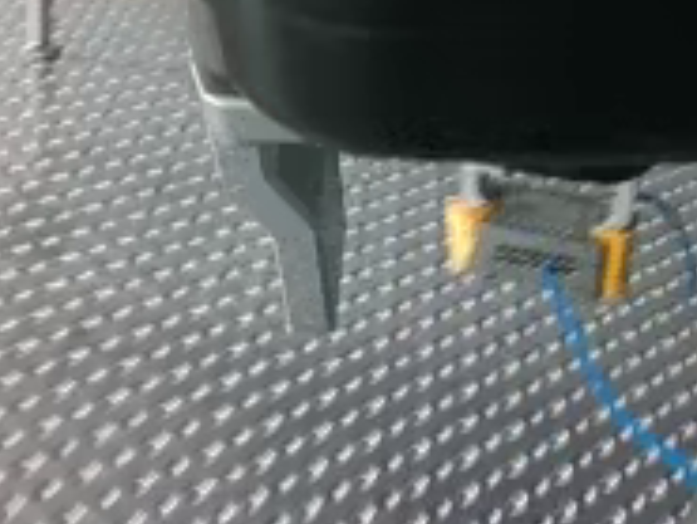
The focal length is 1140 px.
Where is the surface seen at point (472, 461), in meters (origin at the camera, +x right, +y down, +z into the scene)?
(0.050, 0.081, 0.462)

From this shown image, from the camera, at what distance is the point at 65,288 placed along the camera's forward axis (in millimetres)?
503

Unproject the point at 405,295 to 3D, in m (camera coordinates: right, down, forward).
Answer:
(0.027, 0.016, 0.537)

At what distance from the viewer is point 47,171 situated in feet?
1.866

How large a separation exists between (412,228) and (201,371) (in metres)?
0.156

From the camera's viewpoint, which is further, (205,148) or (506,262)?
(205,148)

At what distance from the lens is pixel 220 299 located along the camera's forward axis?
51.4 cm

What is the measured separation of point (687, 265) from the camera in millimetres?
600

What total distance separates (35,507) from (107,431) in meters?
0.043

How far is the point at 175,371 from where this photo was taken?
0.473 metres

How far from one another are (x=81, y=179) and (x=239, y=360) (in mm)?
145

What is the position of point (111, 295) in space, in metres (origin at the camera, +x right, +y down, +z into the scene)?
(-0.101, 0.014, 0.503)

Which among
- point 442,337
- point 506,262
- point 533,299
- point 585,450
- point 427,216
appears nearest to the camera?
point 506,262

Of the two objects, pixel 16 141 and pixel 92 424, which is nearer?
pixel 92 424

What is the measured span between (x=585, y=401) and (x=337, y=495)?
129 millimetres

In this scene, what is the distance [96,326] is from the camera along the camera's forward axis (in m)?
0.487

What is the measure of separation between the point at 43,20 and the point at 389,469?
345 mm

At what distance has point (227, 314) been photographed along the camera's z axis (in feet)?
1.660

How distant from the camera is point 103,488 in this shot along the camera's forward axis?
419mm

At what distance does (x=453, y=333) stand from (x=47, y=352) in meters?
0.175

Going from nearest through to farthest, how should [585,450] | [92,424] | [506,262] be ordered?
[506,262] → [92,424] → [585,450]

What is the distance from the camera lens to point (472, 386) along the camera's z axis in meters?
0.495

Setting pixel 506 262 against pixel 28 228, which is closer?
pixel 506 262
